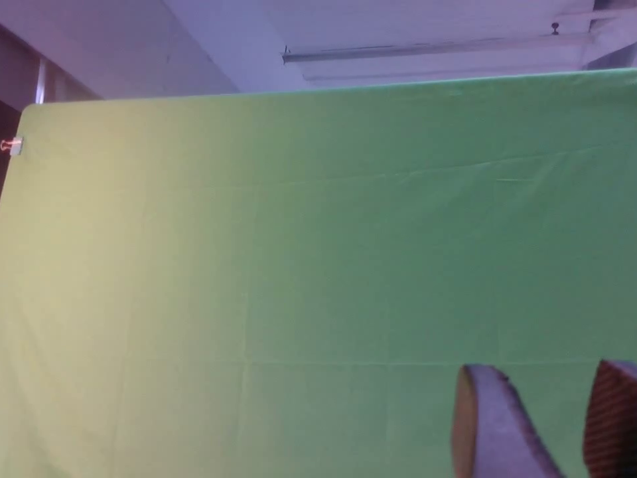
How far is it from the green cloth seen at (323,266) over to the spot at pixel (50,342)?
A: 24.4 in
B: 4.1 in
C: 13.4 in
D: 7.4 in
C: 13.4 in
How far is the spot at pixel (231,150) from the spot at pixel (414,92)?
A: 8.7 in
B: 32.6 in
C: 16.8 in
A: 8.7 in
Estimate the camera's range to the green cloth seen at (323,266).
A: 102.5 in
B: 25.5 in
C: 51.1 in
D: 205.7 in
B: 25.5 in
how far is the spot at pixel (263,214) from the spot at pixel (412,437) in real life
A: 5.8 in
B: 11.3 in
B: 11.3 in
